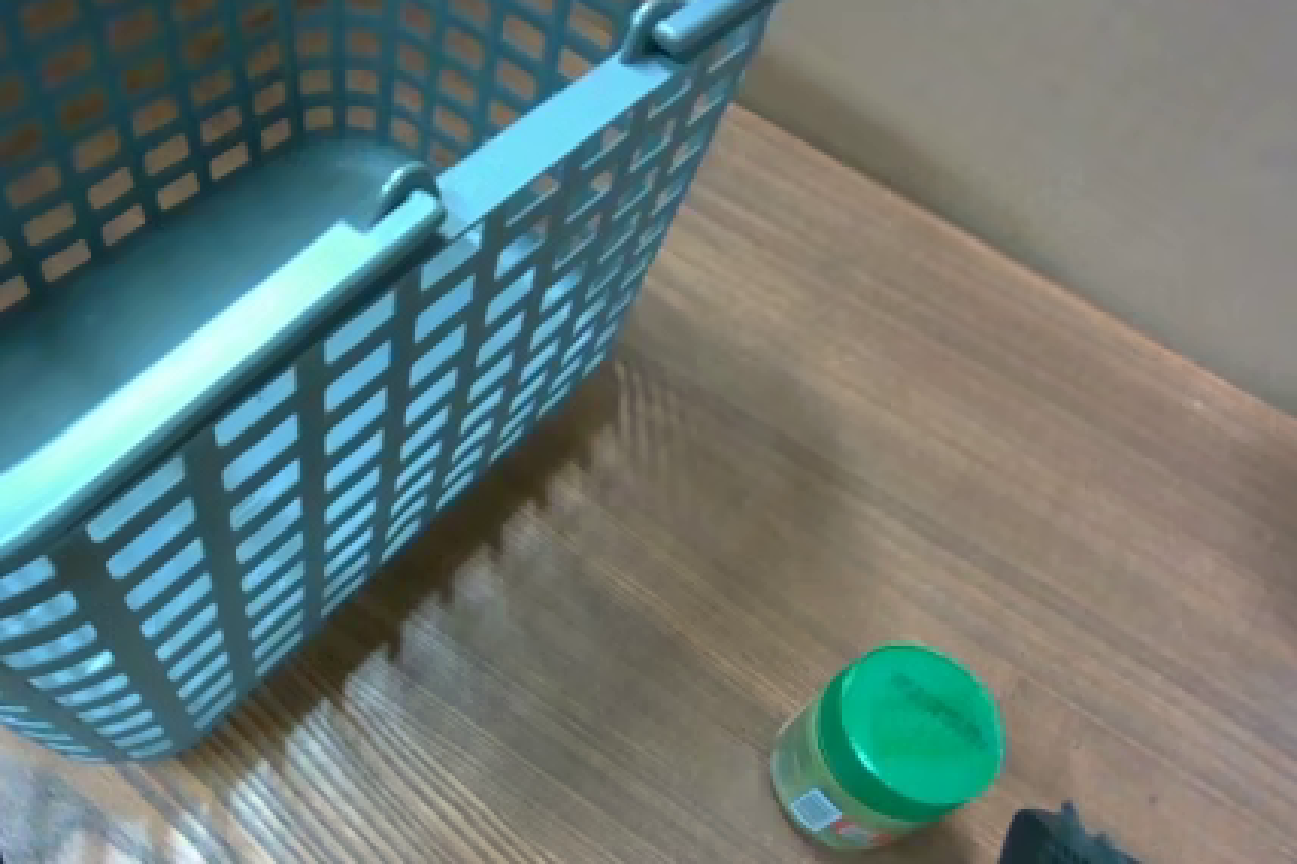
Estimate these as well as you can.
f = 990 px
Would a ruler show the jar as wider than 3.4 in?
no
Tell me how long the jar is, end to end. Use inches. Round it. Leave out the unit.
4
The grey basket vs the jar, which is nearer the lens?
jar
